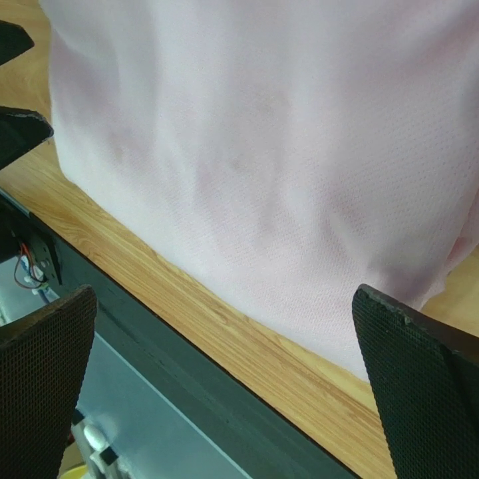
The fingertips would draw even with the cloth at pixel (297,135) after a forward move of 1.6 inches.
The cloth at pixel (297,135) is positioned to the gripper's right.
